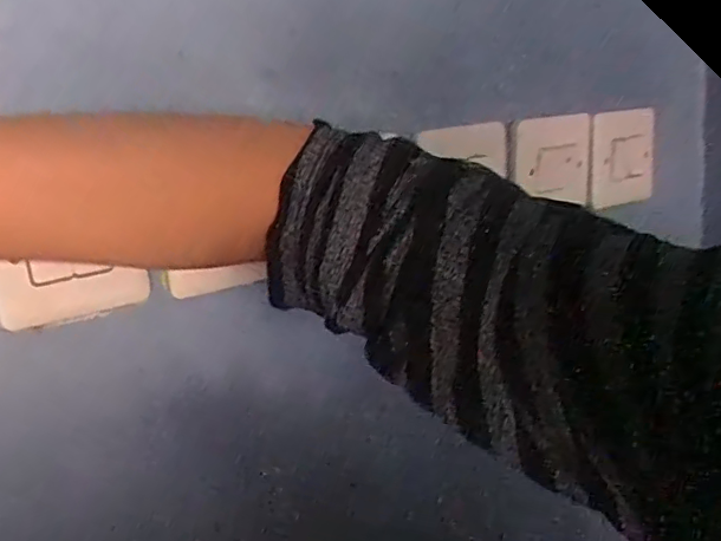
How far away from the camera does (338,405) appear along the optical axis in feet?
1.334

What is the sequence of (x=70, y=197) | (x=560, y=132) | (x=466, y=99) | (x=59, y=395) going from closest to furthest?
1. (x=70, y=197)
2. (x=59, y=395)
3. (x=466, y=99)
4. (x=560, y=132)

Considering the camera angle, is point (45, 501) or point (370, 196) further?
point (45, 501)

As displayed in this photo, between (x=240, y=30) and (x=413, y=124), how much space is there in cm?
16.6

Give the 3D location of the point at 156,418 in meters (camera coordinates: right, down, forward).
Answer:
(-0.125, 0.091, 0.411)

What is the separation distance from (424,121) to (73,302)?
0.898 ft

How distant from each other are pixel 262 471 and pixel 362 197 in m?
0.217

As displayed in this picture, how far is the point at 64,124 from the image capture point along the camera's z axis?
27.3 cm

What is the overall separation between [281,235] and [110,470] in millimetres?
216

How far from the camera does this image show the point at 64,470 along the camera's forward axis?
404 mm

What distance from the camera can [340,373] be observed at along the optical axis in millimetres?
401

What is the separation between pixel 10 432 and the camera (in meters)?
0.391

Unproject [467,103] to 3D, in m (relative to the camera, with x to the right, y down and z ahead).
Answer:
(0.077, -0.121, 0.485)

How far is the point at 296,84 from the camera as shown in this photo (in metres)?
0.420

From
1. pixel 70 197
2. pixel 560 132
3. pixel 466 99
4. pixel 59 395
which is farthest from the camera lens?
pixel 560 132

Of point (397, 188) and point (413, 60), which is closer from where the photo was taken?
point (397, 188)

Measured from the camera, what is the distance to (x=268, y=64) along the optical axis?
40.3cm

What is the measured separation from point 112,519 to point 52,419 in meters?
0.072

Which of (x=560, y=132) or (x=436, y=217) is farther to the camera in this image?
(x=560, y=132)

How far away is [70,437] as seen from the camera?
0.402 metres

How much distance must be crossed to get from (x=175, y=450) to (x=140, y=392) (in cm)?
4.3

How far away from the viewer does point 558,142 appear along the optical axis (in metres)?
0.532

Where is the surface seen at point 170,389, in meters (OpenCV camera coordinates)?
(-0.115, 0.072, 0.407)
